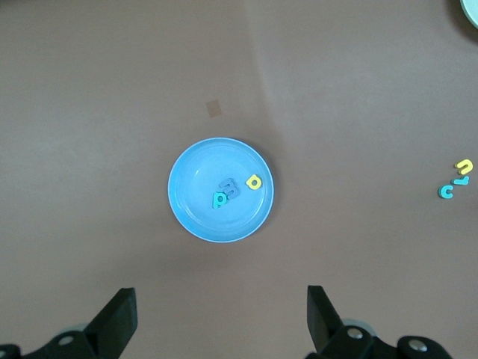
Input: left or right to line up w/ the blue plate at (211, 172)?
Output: Left
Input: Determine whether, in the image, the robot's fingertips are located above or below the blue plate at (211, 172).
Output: Below
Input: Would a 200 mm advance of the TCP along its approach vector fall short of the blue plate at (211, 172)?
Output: Yes
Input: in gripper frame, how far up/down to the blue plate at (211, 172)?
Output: 47 mm up
